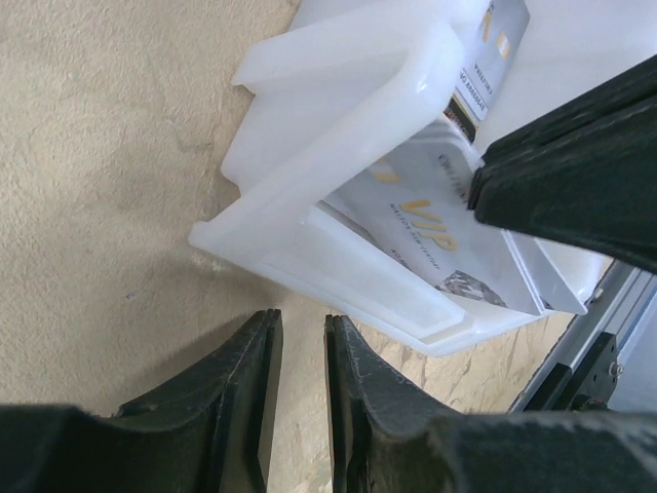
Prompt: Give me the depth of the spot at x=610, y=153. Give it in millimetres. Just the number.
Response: 82

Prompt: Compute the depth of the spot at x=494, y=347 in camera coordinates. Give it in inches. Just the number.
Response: 11.1

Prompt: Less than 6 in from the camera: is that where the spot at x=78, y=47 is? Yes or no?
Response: yes

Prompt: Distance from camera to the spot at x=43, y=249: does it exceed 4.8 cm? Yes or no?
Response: yes

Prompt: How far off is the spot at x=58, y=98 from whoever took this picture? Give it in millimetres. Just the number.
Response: 110

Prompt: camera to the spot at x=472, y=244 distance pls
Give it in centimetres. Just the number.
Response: 12.7

